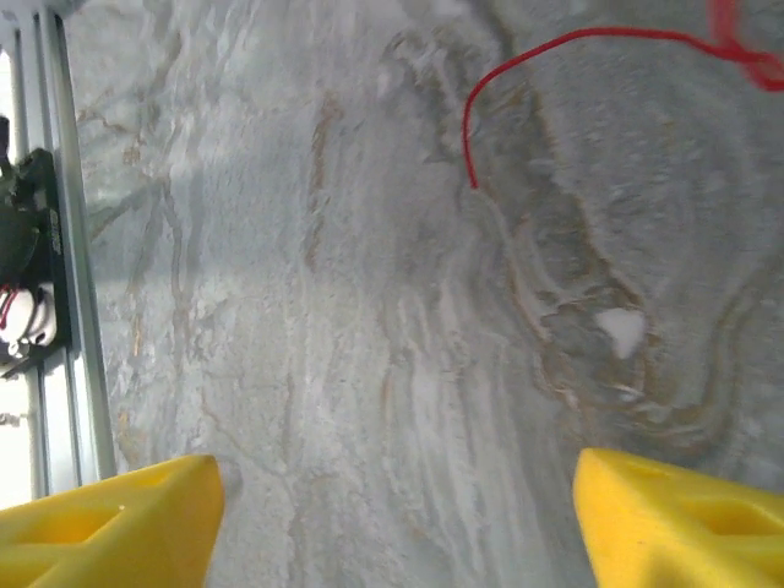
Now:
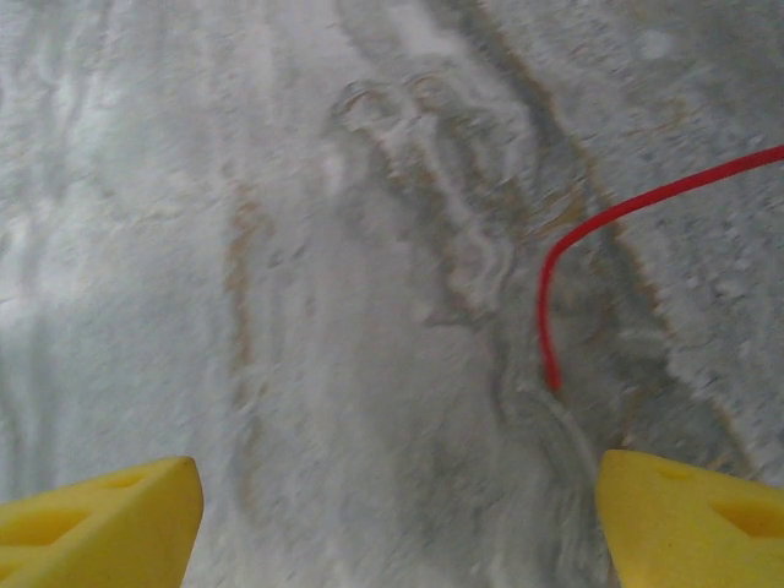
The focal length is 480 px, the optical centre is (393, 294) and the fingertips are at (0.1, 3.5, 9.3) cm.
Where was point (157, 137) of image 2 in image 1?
[279, 66]
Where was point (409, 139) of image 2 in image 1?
[429, 62]
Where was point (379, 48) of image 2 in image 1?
[418, 11]
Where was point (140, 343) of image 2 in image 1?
[257, 181]
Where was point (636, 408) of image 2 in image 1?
[532, 199]
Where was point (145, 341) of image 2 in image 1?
[260, 180]
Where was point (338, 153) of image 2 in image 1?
[387, 72]
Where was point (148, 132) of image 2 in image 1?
[274, 63]
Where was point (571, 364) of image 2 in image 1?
[502, 179]
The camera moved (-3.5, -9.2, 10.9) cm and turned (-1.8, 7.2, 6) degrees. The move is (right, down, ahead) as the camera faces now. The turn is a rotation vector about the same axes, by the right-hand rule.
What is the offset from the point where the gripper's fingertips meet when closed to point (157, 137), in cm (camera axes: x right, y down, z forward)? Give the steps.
In image 1: (279, 66)
Lens distortion: small
Without the rotation = (279, 66) rotated by (1.8, -7.2, -6) degrees = (185, 54)
Shift in y = 54 - 137 = -83 px
Pixels from centre = 54 - 294 = -240 px
Depth = (focal length * move down - pixels from centre * move ahead) / shift = (480 * (-9.2) - (-240) * 10.9) / (-83) = (-4416 - (-2616)) / (-83) = -1800 / (-83) = 21.7 cm
Right of the camera ~ -10.8 cm
Down from the camera ~ -7.2 cm
From the fingertips = (right, down, depth) - fingertips = (-10.8, -7.2, 21.7) - (0.1, 3.5, 9.3) = (-10.9, -10.7, 12.4) cm
Between the fingers? no
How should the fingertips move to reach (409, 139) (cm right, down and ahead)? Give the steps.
In image 1: (429, 62)
Lens distortion: small
Without the rotation = (429, 62) rotated by (1.8, -7.2, -6) degrees = (343, 43)
Shift in y = 43 - 139 = -96 px
Pixels from centre = 43 - 294 = -251 px
Depth = (focal length * move down - pixels from centre * move ahead) / shift = (480 * (-9.2) - (-251) * 10.9) / (-96) = (-4416 - (-2735.9)) / (-96) = -1680.1 / (-96) = 17.5 cm
Right of the camera = (x - centre x) * depth / focal length = (409 - 393) * 17.5 / 480 = 0.6 cm
Down from the camera = (y - centre y) * depth / focal length = (139 - 294) * 17.5 / 480 = -5.7 cm
From the fingertips = (right, down, depth) - fingertips = (0.6, -5.7, 17.5) - (0.1, 3.5, 9.3) = (0.5, -9.2, 8.2) cm
Between the fingers? no
